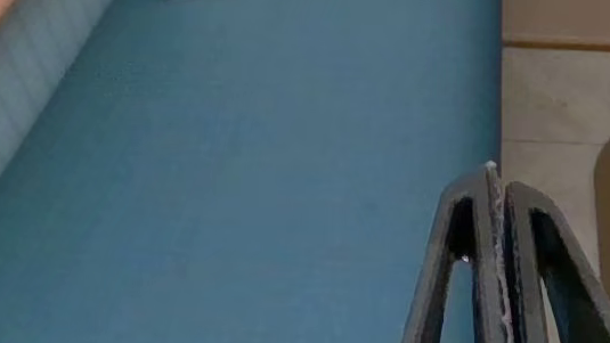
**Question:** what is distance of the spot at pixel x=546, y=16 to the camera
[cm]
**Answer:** Depth: 164.0 centimeters.

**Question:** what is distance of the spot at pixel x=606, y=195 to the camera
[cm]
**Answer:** Depth: 125.7 centimeters.

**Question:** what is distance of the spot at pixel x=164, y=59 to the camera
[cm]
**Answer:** Depth: 96.3 centimeters.

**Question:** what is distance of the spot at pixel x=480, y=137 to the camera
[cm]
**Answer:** Depth: 80.2 centimeters.

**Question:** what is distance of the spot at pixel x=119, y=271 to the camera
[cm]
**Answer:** Depth: 72.6 centimeters.

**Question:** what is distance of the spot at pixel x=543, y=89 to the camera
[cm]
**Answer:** Depth: 154.5 centimeters.

